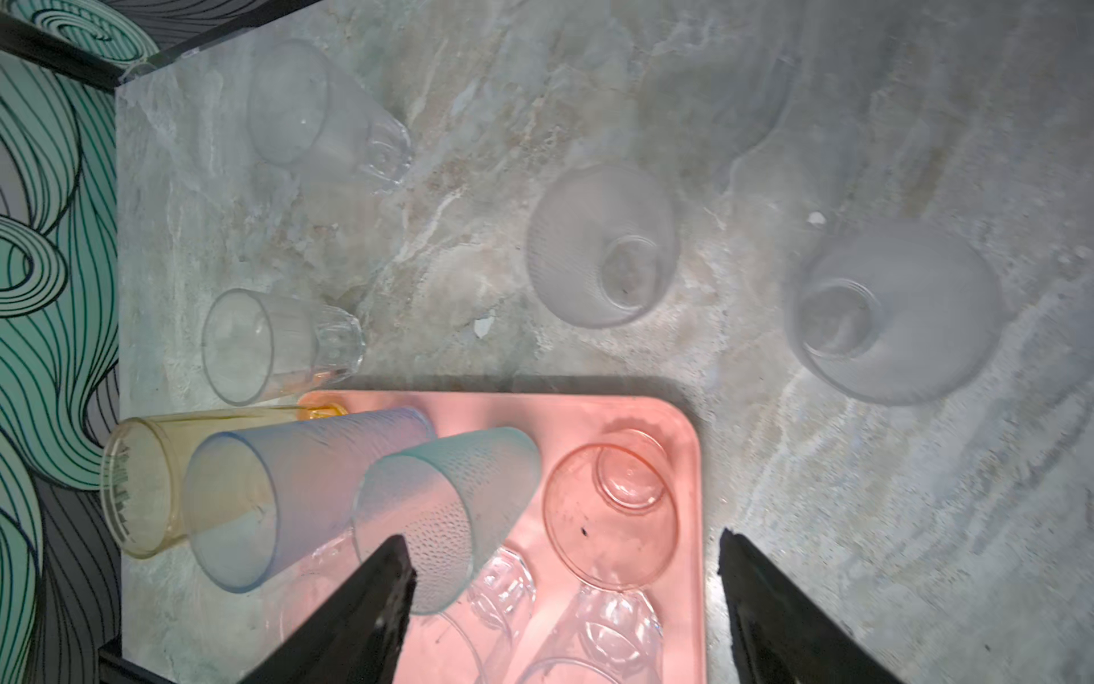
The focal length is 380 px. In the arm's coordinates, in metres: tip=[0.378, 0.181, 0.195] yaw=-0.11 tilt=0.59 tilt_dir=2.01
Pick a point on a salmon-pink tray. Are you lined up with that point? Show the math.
Salmon-pink tray: pixel (560, 421)
Spot straight below the gripper: (645, 426)
Gap right in the picture ≈ -0.063 m
Gap up in the picture ≈ -0.002 m
Picture right, in the arm's axes = (cos(yaw), sin(yaw)) = (cos(-0.11), sin(-0.11)) = (0.994, -0.110)
Picture up, in the arm's axes = (-sin(yaw), cos(yaw)) = (0.110, 0.994)
Move = gap right * picture right + gap up * picture up = -0.063 * (0.994, -0.110) + (-0.002) * (0.110, 0.994) = (-0.063, 0.005) m
Target = tip + move = (0.378, 0.181) + (-0.063, 0.005) = (0.315, 0.186) m
Distance to move = sqrt((-0.063)^2 + 0.005^2) = 0.063 m
Lined up (within 0.02 m)? 0.063 >= 0.02, so no
